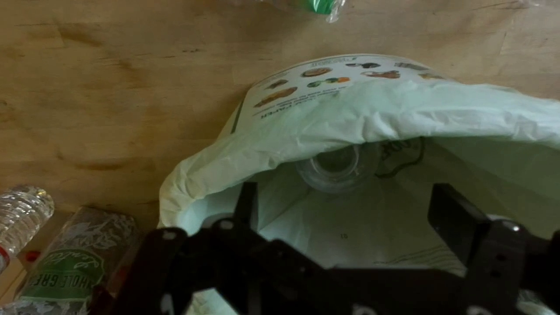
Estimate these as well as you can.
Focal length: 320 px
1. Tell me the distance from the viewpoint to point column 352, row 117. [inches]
6.3 inches
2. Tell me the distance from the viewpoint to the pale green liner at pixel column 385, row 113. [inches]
6.2 inches
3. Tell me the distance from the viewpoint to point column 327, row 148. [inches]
6.5 inches
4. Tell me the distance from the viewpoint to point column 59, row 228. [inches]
18.5 inches
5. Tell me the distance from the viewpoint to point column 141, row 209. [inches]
18.1 inches
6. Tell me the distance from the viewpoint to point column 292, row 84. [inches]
10.1 inches
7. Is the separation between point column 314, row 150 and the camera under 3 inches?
no
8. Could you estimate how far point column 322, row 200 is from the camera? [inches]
13.0 inches
